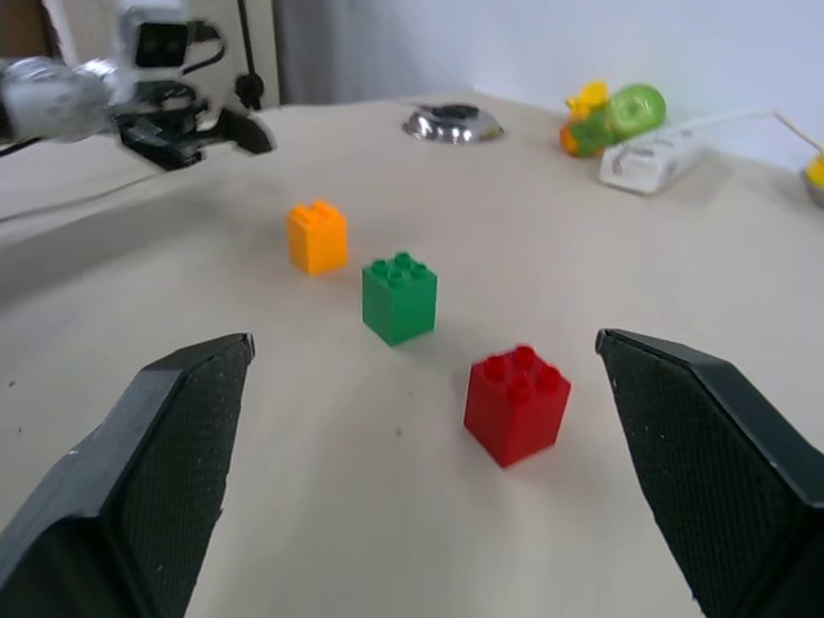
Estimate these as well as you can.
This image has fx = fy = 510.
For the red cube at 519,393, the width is 5.0 cm.
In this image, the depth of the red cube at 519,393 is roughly 21.5 cm.
